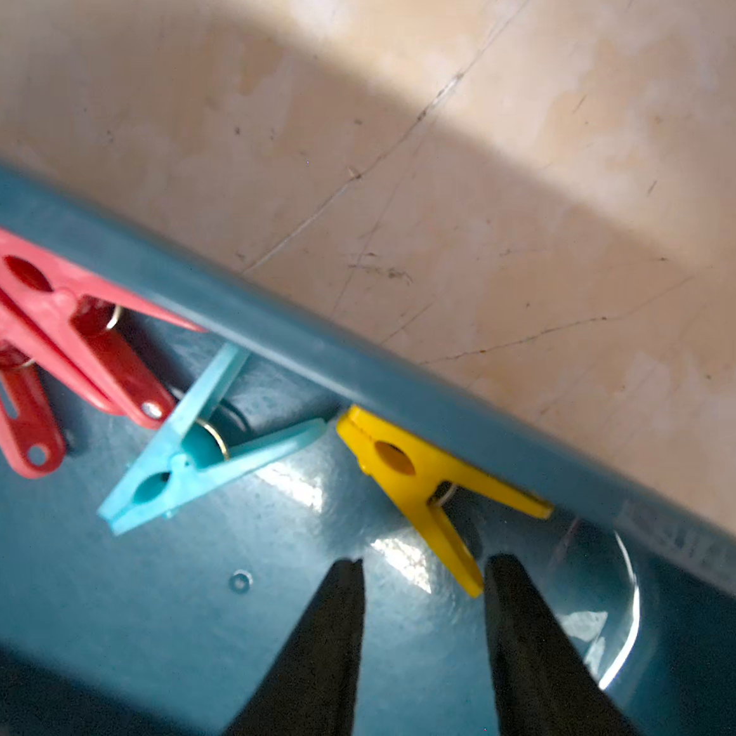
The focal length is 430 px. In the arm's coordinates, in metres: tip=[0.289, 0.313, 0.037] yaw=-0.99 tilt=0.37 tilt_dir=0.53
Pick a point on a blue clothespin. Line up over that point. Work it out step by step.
Blue clothespin: pixel (195, 448)
Where the gripper would land: (418, 536)
Gap right in the image: about -0.056 m
Gap up in the image: about 0.027 m
Image right, in the arm's axes = (cos(yaw), sin(yaw)) = (cos(-0.99), sin(-0.99)) = (0.549, -0.836)
Image up, in the arm's axes = (-sin(yaw), cos(yaw)) = (0.836, 0.549)
Move = gap right * image right + gap up * image up = -0.056 * (0.549, -0.836) + 0.027 * (0.836, 0.549) = (-0.008, 0.062) m
Target = tip + move = (0.289, 0.313) + (-0.008, 0.062) = (0.281, 0.375) m
Distance to move = sqrt((-0.008)^2 + 0.062^2) = 0.063 m
Lined up before the move (within 0.02 m)? 0.063 >= 0.02, so no
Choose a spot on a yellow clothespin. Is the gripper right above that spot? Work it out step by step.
Yellow clothespin: pixel (426, 482)
Where the gripper would land: (418, 536)
Gap right in the image: about 0.002 m
Gap up in the image: about 0.019 m
Image right, in the arm's axes = (cos(yaw), sin(yaw)) = (cos(-0.99), sin(-0.99)) = (0.549, -0.836)
Image up, in the arm's axes = (-sin(yaw), cos(yaw)) = (0.836, 0.549)
Move = gap right * image right + gap up * image up = 0.002 * (0.549, -0.836) + 0.019 * (0.836, 0.549) = (0.017, 0.009) m
Target = tip + move = (0.289, 0.313) + (0.017, 0.009) = (0.306, 0.322) m
Distance to move = sqrt(0.017^2 + 0.009^2) = 0.019 m
Lined up (within 0.02 m)? 0.019 < 0.02, so yes
